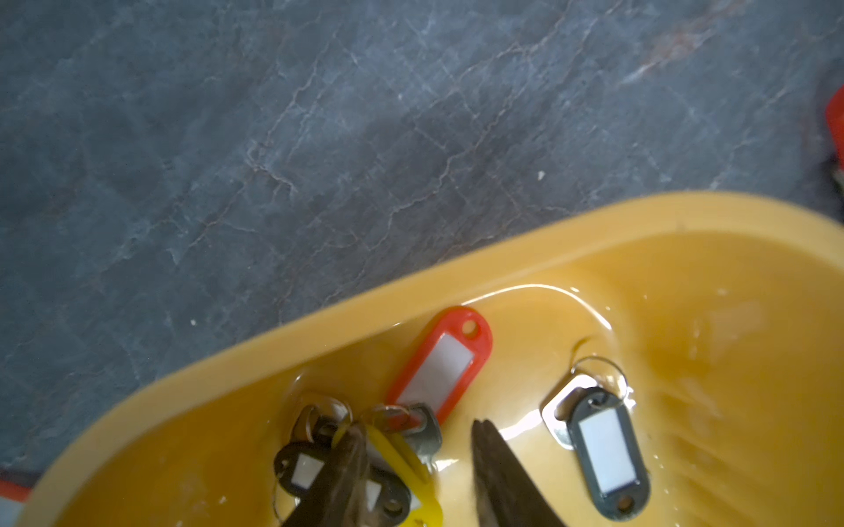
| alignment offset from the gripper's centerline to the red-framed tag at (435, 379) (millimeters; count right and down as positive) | (+6, -6) |
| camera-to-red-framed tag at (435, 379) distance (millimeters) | 105 |
